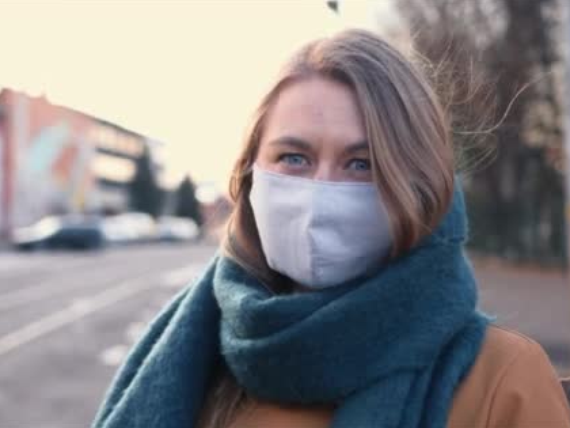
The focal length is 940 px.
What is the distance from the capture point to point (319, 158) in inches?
75.1

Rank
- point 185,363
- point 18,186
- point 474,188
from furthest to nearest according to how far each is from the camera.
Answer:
1. point 18,186
2. point 474,188
3. point 185,363

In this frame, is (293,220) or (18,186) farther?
(18,186)

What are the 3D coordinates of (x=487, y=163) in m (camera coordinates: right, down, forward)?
(0.52, -0.13, 2.38)

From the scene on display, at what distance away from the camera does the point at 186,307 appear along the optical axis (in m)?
2.16

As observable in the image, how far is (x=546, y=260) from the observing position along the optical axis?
30.9m

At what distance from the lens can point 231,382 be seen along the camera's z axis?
80.4 inches

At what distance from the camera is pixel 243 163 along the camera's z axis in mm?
2146

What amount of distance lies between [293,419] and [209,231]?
105 cm

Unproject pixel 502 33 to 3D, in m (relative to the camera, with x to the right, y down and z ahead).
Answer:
(5.33, -4.42, 22.88)

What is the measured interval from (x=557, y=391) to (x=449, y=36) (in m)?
1.07

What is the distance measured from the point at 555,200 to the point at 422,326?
102 feet

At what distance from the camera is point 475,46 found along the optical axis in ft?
9.80

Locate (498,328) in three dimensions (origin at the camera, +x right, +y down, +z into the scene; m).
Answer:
(0.40, 0.22, 1.77)

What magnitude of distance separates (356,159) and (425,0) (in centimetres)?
710

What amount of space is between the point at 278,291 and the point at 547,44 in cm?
2262

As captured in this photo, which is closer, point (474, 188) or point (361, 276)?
point (361, 276)

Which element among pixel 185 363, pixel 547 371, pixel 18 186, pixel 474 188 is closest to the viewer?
pixel 547 371

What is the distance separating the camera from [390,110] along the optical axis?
1795mm

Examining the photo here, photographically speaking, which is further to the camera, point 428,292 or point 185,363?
point 185,363

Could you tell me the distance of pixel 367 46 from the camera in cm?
189

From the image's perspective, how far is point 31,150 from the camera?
70.7 metres

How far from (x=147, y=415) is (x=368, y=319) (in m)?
0.57
